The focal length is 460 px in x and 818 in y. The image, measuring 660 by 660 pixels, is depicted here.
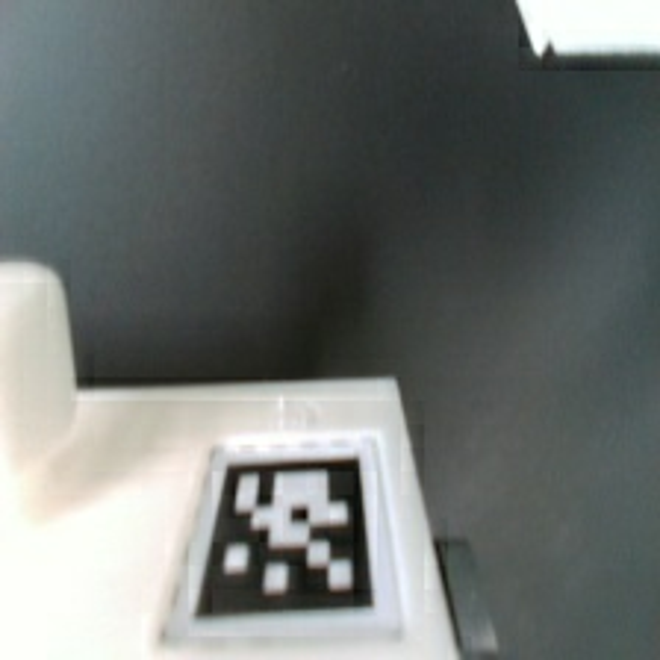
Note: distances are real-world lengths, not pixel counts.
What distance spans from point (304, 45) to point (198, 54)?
2.3 centimetres

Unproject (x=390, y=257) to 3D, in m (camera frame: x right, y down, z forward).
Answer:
(0.013, -0.009, 0.111)

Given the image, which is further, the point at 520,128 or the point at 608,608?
the point at 608,608

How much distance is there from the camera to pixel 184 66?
0.103 meters

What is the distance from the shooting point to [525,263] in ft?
0.364

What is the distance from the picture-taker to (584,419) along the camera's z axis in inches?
4.63

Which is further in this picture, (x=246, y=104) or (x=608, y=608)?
(x=608, y=608)

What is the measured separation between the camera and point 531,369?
0.379ft

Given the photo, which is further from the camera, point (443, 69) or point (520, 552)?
point (520, 552)

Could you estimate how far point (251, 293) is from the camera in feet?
0.368

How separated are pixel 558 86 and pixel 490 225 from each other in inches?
0.86

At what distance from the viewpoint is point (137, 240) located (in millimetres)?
110

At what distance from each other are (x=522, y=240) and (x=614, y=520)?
5.1 cm

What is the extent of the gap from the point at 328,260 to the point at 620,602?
0.314 feet

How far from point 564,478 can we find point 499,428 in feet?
0.063

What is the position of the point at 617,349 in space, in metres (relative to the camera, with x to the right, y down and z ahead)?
(0.069, 0.003, 0.114)

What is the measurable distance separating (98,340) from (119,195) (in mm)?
21

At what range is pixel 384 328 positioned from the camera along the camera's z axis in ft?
0.373

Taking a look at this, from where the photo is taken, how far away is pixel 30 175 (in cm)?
10.7

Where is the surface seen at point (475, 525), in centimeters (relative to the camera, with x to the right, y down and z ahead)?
(3.7, 3.0, 12.3)

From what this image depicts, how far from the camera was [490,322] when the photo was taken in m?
0.113
